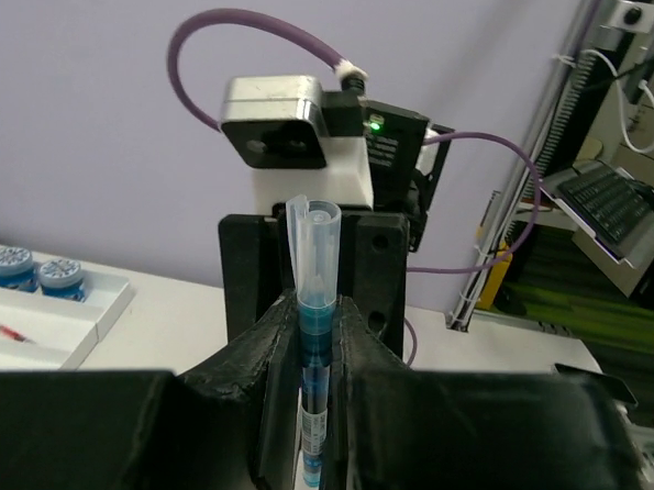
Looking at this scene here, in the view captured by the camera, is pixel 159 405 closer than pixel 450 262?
Yes

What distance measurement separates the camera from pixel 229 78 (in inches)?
29.08

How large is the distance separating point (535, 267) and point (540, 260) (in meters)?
0.15

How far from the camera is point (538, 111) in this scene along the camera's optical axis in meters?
0.70

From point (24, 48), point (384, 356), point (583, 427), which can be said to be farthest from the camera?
point (24, 48)

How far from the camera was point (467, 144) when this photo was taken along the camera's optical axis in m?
0.76

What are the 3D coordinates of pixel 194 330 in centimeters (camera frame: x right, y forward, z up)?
(-23.7, 77.0, -15.2)

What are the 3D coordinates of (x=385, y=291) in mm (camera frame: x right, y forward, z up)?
(25, 185, -20)

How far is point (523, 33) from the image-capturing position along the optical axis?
2.184ft

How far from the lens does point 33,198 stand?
878 millimetres

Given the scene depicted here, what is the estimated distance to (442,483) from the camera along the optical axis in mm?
29

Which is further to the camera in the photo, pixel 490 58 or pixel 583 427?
pixel 490 58

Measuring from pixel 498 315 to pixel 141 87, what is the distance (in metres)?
0.87

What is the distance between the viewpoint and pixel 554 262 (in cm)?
322.3

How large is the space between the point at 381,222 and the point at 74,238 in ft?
3.00

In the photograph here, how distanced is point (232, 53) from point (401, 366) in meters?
0.74

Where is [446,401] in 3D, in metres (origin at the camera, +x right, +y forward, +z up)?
(0.009, 0.032, -0.012)

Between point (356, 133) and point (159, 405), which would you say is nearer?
point (159, 405)

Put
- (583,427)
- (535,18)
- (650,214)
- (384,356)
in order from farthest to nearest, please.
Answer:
(650,214), (535,18), (384,356), (583,427)

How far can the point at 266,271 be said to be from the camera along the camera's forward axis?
0.653 ft

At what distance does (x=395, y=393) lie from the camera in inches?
1.28

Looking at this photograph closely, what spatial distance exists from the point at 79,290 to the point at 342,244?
71.5 cm

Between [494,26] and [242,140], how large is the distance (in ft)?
2.08
